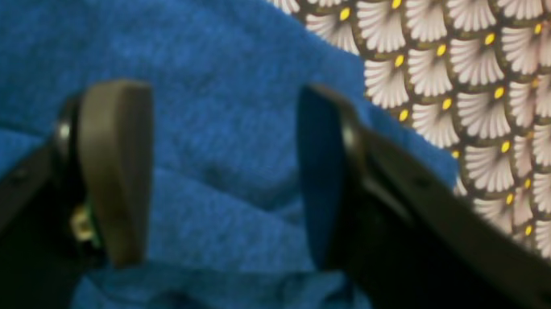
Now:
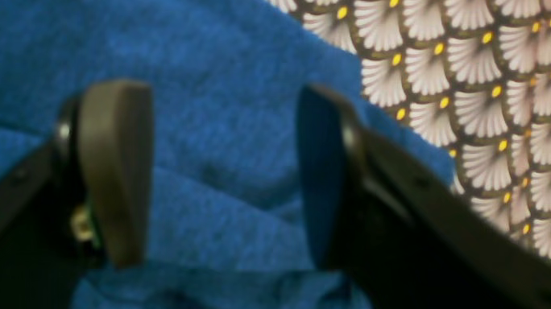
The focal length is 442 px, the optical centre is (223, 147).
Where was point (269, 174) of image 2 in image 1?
[272, 175]
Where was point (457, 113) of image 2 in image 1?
[460, 114]
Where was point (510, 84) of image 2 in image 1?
[512, 85]
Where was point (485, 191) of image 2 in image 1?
[487, 192]
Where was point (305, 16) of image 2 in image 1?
[308, 17]
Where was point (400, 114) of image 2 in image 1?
[403, 115]
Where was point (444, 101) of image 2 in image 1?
[446, 103]
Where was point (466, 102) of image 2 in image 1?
[468, 103]
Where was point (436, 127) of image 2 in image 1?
[438, 128]
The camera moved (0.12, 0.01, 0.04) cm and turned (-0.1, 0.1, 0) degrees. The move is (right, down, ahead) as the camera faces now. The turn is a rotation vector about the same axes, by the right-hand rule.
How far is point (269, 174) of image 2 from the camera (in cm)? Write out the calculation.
Same point in image 1: (272, 175)
Lens distortion: small
With the camera's turn undone = (272, 175) rotated by (0.1, -0.1, 0) degrees = (271, 174)
Shift in x = 271 − 269 = 2 px, too small to triangulate
Depth by eye ≈ 20.3 cm
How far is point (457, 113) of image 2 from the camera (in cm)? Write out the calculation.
Same point in image 1: (460, 114)
Lens distortion: small
With the camera's turn undone = (460, 114) rotated by (0.1, -0.1, 0) degrees = (459, 113)
Shift in x = 459 − 457 = 2 px, too small to triangulate
Depth by eye ≈ 23.3 cm
